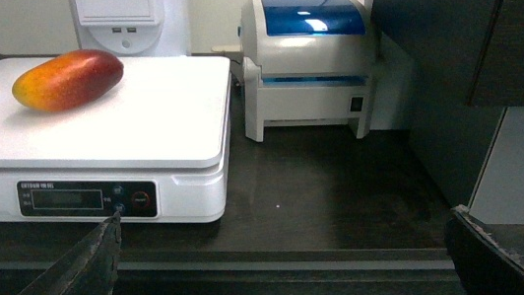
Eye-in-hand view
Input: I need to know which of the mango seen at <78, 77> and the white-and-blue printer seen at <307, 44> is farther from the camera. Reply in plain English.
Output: Seen from the camera, of the mango seen at <78, 77> and the white-and-blue printer seen at <307, 44> the further one is the white-and-blue printer.
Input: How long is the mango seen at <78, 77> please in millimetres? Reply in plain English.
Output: The estimate for the length of the mango seen at <78, 77> is 115 mm.
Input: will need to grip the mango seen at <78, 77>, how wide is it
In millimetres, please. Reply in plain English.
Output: A gripper closing on the mango seen at <78, 77> needs an opening of about 58 mm.
